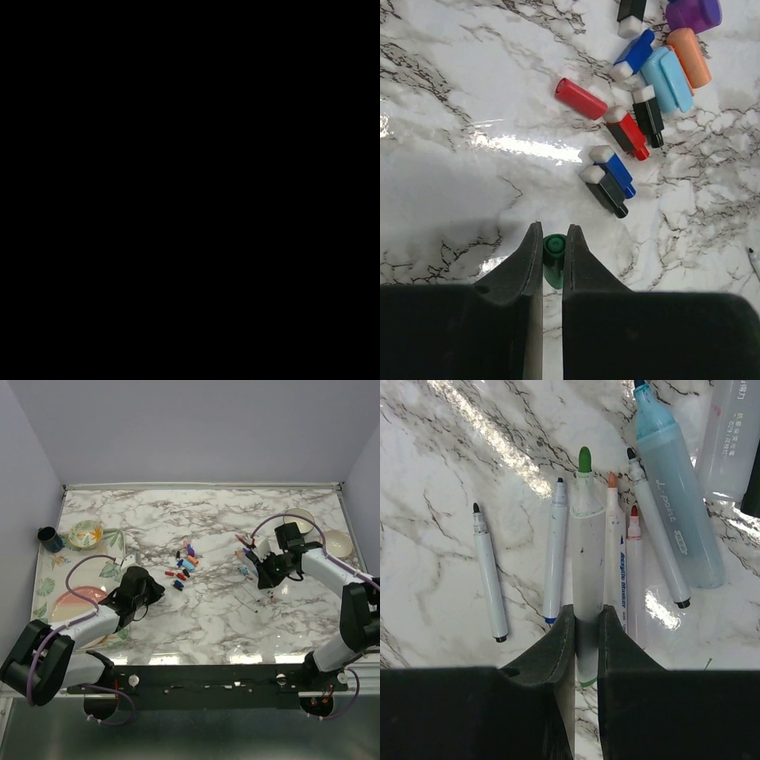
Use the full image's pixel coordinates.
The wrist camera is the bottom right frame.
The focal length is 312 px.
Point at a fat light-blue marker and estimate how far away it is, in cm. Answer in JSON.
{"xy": [673, 499], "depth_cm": 14.3}
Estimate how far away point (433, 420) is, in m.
0.165
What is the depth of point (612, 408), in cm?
14.9
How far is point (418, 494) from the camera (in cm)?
18.1
